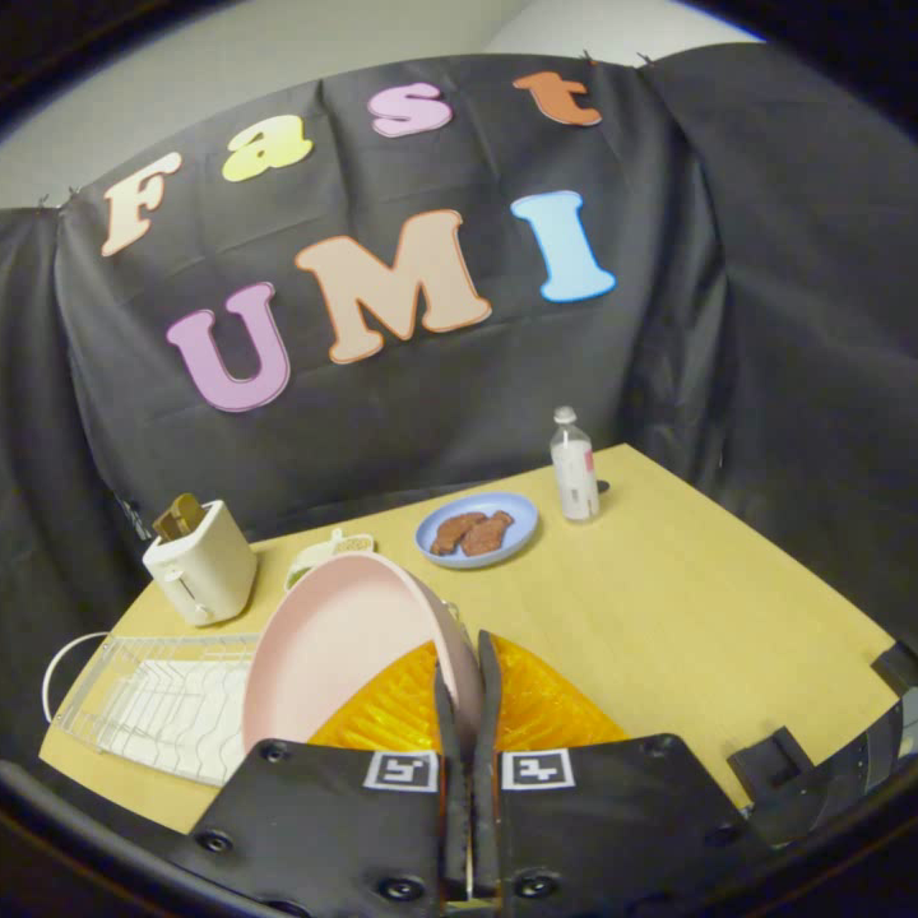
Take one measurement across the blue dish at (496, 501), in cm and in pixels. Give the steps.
Real span ≈ 19.7 cm
Edges: (418, 547), (537, 514)
Span in the image = √((537 - 418)² + (547 - 514)²) = 123 px
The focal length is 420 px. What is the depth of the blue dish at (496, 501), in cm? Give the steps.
Distance = focal length × real span / span in the image = 420 × 19.7 / 123 = 67.3 cm
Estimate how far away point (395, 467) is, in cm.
94.4
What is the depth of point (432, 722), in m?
0.088
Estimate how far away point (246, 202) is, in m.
0.658
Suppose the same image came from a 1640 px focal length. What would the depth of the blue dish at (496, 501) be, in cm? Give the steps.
Distance = focal length × real span / span in the image = 1640 × 19.7 / 123 = 262.7 cm
